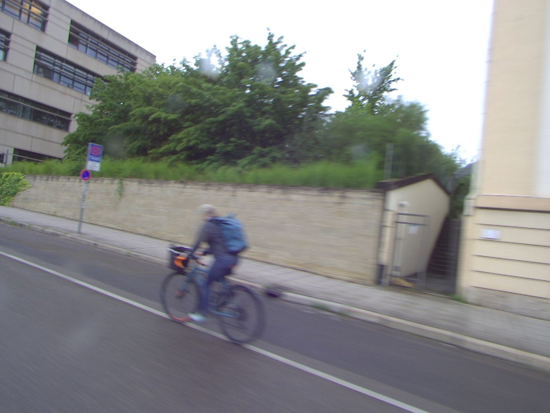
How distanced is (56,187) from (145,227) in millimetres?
7490

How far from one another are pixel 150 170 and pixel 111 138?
761 cm

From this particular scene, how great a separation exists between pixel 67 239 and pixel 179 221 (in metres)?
3.76

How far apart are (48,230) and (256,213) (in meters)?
7.75

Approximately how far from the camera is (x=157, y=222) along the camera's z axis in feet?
45.5

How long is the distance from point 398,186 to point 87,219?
46.4 ft

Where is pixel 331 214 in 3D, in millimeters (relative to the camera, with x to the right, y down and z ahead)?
(1709, 243, 10136)

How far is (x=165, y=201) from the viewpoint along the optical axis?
543 inches

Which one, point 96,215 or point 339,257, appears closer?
point 339,257

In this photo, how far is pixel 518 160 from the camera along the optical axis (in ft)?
27.6

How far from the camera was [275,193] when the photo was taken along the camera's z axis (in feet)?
36.8

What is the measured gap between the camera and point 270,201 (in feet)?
37.0

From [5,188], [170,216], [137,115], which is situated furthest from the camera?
[5,188]

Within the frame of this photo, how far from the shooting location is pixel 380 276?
31.8ft

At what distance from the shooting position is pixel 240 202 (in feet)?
39.0

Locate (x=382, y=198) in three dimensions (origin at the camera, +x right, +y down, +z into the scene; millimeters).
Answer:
(3079, -221, 9661)

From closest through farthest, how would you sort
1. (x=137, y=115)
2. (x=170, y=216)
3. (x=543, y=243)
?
(x=543, y=243), (x=170, y=216), (x=137, y=115)

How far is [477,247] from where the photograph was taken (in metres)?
8.62

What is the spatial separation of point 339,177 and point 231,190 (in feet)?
12.8

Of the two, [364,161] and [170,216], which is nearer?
[364,161]

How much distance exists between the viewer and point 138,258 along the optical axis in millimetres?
9628

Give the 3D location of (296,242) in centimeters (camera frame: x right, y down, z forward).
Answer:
(68, 109, 1059)
